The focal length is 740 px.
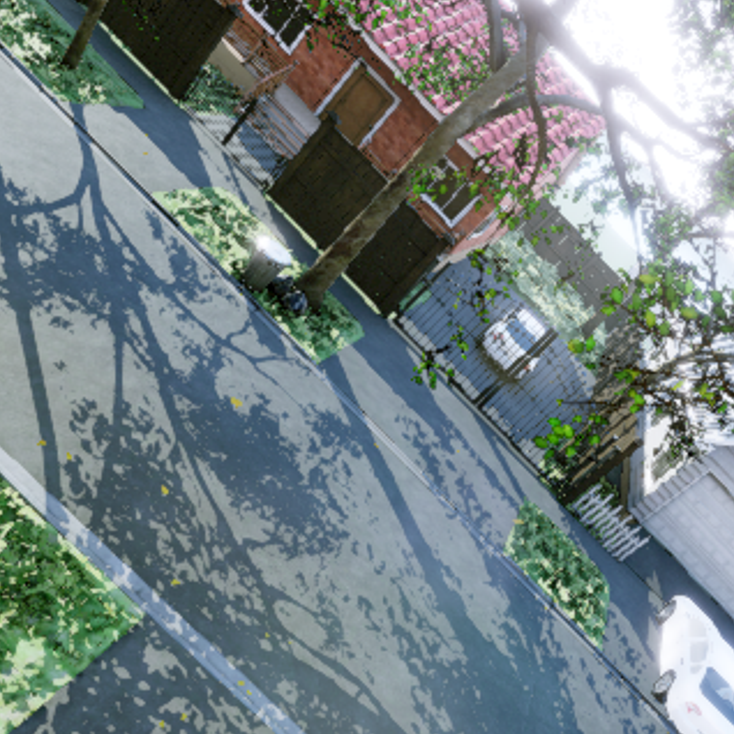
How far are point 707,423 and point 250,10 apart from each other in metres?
18.2

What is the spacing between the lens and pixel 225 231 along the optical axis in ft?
53.5

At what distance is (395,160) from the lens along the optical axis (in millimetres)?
23516

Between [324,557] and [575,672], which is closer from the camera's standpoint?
[324,557]

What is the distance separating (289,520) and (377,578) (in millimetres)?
1685

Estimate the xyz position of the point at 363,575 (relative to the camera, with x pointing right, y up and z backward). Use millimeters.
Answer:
(-5, -3265, -11406)

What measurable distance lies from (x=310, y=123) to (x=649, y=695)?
1812 centimetres

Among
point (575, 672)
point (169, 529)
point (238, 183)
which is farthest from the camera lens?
point (238, 183)

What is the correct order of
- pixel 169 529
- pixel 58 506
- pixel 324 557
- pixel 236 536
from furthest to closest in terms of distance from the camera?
pixel 324 557 > pixel 236 536 > pixel 169 529 > pixel 58 506

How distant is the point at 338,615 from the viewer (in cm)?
1044

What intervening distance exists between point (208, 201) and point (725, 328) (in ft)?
42.8

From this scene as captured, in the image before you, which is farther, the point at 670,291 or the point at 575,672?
the point at 575,672

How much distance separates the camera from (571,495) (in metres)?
18.1

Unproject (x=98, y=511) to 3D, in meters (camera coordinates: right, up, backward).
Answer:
(-3.06, -1.74, -9.25)

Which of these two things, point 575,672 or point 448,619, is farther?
point 575,672

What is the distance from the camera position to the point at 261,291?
15.8 meters

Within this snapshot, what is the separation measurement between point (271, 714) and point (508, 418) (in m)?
12.5

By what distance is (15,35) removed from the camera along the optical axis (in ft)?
53.7

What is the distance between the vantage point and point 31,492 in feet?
28.9

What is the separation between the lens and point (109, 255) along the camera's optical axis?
1322 centimetres

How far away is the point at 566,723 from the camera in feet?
39.3

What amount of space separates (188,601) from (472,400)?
10.9 metres

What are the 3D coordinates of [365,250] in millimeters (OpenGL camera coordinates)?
(112, 2773, -18608)
